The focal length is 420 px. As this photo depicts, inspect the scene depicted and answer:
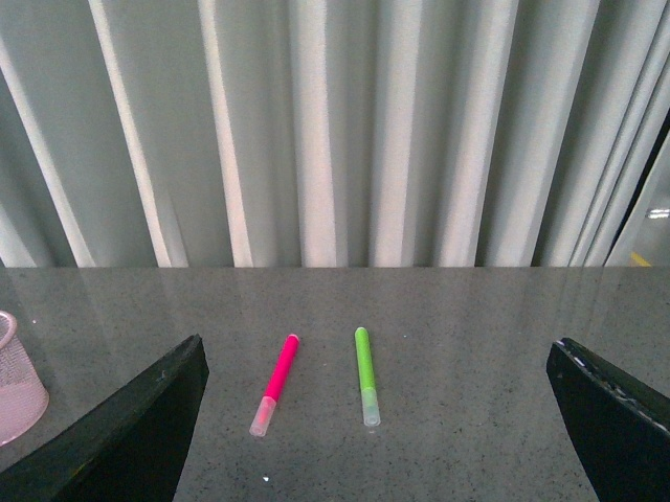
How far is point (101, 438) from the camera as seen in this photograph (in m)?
0.066

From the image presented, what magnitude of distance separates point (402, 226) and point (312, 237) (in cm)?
14.3

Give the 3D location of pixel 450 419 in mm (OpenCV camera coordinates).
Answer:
(113, 161, 408)

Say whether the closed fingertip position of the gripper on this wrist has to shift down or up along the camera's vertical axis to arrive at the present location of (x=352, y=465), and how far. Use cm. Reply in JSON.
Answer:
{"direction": "down", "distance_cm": 16.3}

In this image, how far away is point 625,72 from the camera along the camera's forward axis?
1.657 feet

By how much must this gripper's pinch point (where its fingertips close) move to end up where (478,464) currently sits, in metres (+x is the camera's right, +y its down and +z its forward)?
(0.119, 0.162, 0.265)

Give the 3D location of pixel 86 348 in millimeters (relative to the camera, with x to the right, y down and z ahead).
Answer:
(-307, 114, 509)

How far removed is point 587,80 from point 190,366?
63.4cm

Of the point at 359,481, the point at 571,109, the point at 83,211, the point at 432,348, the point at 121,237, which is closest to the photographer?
the point at 359,481

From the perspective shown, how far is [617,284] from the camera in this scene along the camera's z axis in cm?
61.7

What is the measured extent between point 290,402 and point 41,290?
17.94 inches

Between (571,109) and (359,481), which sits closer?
(359,481)

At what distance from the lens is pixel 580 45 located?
1.603 ft

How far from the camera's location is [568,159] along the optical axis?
594 mm

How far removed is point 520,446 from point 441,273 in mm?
313

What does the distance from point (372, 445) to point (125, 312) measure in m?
0.389

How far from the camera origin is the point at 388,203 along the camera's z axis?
624mm

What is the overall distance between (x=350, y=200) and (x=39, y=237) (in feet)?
1.698

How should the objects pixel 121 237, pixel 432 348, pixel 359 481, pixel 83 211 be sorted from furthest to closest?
pixel 121 237
pixel 83 211
pixel 432 348
pixel 359 481

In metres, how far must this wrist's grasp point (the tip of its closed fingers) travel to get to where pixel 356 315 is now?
0.464

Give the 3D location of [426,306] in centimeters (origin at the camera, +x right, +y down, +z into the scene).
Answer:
(12.5, 7.0, 57.6)

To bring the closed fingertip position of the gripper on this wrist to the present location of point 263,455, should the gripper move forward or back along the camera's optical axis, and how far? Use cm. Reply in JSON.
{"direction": "forward", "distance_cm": 27.5}

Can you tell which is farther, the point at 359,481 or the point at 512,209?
the point at 512,209

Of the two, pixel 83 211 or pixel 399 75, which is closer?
pixel 399 75

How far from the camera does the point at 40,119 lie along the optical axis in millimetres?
543

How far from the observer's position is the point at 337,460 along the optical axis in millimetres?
371

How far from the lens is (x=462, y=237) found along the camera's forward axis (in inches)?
25.48
